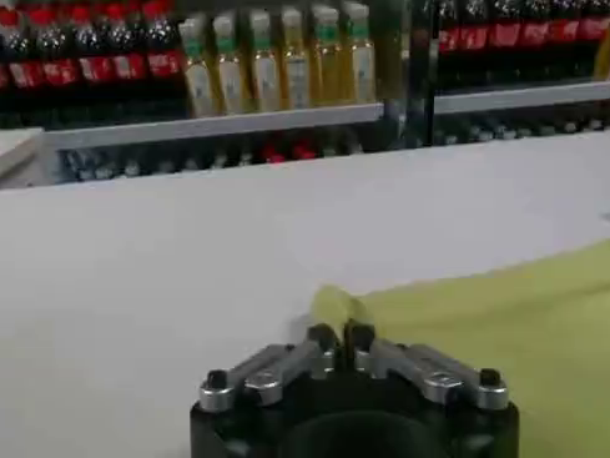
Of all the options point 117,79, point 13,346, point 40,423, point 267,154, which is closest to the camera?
point 40,423

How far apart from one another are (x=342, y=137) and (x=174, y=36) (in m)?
0.495

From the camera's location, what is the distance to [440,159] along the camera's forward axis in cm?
44.4

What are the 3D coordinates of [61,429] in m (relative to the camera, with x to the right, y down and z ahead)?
(-0.110, 0.091, 0.186)

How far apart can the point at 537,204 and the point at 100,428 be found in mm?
345

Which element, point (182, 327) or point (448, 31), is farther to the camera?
point (448, 31)

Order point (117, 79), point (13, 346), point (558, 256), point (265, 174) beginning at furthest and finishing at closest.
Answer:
point (117, 79) → point (265, 174) → point (558, 256) → point (13, 346)

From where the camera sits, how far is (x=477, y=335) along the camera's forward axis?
0.720 ft

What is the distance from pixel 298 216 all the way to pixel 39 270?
0.199 m

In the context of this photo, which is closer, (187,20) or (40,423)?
(40,423)

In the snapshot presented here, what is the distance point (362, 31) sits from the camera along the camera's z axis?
899 mm

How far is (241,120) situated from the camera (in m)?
0.922

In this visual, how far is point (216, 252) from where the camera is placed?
308mm

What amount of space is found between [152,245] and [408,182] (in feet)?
0.777

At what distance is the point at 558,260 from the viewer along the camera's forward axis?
10.52 inches

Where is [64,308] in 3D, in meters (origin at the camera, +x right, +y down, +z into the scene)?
(-0.152, 0.051, 0.263)

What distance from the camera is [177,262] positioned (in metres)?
0.300

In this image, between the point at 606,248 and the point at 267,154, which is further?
the point at 267,154

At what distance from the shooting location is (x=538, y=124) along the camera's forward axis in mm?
1168

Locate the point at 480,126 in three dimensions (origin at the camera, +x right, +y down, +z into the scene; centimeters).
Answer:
(50.2, -29.1, 116.0)

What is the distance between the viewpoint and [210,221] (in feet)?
1.158

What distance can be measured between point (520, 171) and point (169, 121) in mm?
750

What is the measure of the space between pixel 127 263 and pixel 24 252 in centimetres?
9.5
